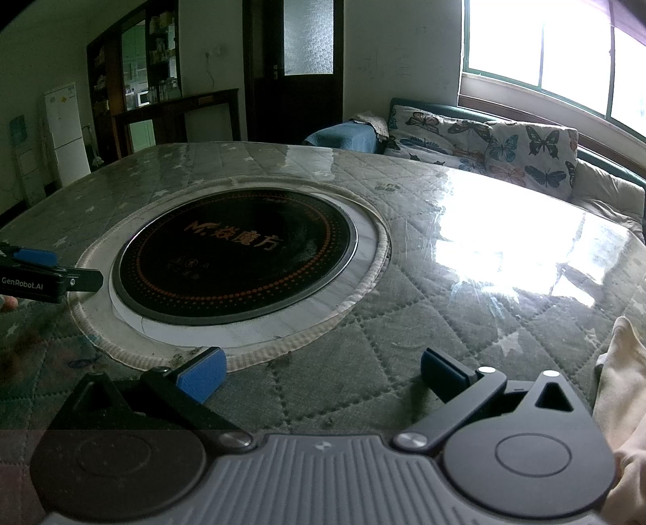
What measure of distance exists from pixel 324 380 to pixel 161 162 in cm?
56.7

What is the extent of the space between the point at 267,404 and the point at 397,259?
15.1cm

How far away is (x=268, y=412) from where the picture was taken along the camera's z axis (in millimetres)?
131

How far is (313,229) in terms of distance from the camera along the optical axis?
280 mm

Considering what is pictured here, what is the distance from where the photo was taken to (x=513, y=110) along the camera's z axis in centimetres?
151.4

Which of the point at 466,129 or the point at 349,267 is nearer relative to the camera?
the point at 349,267

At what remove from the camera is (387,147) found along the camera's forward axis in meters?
1.506

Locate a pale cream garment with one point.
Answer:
(622,388)

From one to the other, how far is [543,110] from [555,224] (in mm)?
2270

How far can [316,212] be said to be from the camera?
30.9 centimetres

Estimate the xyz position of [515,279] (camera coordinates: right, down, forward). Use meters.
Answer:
(0.160, -0.001, 0.215)

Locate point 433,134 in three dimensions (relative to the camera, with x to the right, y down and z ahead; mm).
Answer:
(608, -814, 1448)

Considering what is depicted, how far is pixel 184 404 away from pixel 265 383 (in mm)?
79

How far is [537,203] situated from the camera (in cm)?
36.4

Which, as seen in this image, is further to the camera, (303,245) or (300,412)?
(303,245)

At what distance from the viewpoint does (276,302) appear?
197 mm

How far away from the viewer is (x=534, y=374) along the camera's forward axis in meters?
0.142

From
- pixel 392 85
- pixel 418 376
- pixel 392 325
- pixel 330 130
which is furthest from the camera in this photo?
pixel 392 85

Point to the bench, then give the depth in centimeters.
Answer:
(363, 364), 15.5 centimeters
